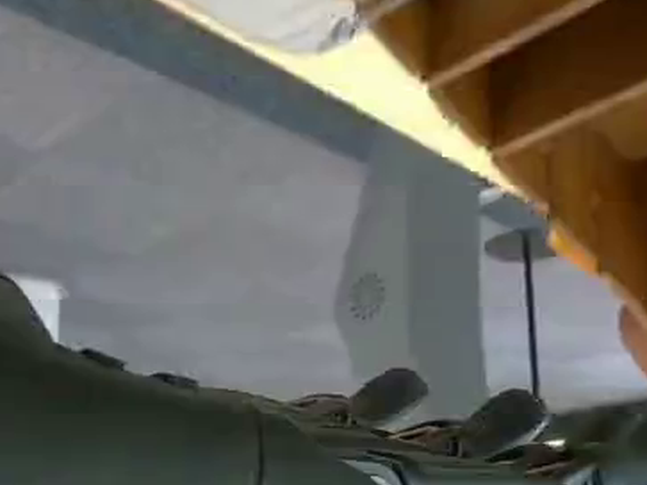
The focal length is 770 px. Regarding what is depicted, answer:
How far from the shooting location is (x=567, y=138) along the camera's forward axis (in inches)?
8.47

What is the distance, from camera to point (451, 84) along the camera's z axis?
0.611 feet

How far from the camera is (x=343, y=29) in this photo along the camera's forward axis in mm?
268

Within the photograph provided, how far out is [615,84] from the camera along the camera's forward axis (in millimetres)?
168

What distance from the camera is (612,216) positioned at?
22.1cm

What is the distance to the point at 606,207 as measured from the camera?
0.220 m
